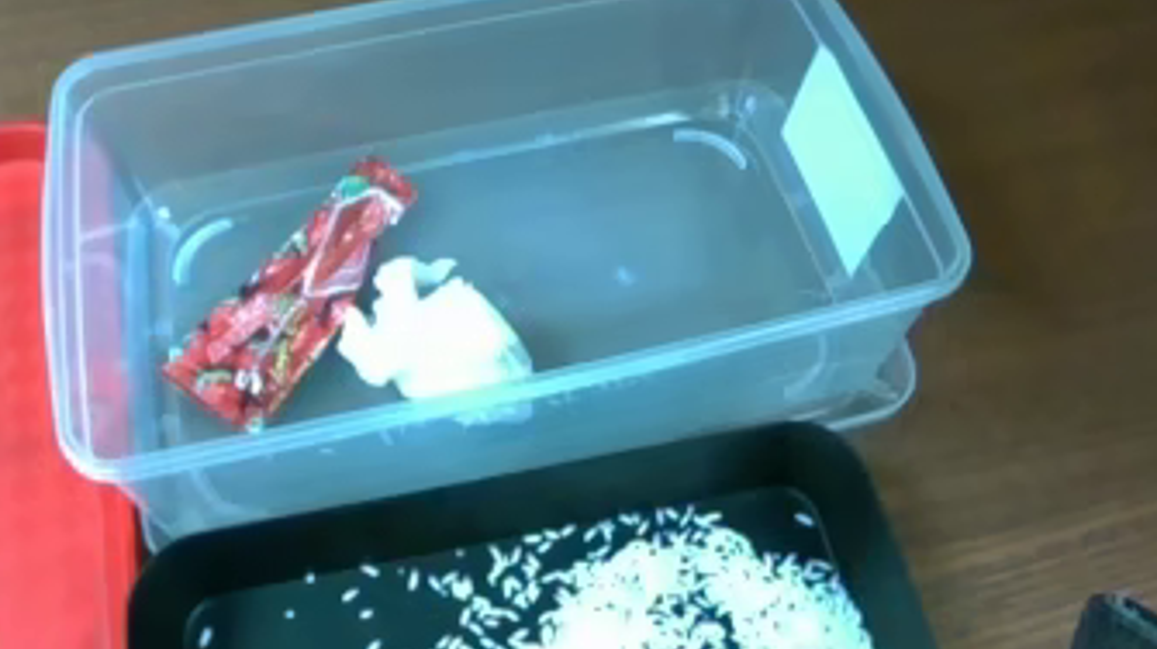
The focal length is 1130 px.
What is the distance between the camera and the red wrapper? -> 45.7 cm.
In the real world, how long is the red wrapper? -> 12.9 cm.
